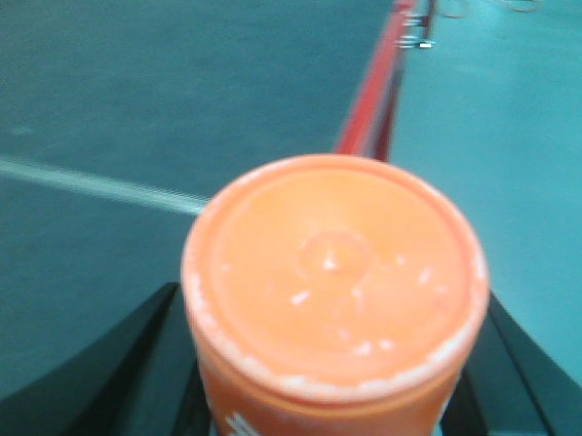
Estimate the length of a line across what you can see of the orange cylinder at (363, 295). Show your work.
True span ≈ 4.9 cm
Edge pixels: (184, 295), (488, 295)
Span in the image = 488 - 184 = 304 px
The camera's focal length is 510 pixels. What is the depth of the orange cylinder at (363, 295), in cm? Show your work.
Depth = focal length * true span / span in the image = 510 * 4.9 / 304 = 8.2 cm
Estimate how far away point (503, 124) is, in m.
2.625
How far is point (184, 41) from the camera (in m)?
0.894
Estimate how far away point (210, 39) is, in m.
0.901
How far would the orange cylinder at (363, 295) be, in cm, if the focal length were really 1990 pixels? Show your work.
Depth = focal length * true span / span in the image = 1990 * 4.9 / 304 = 32.1 cm
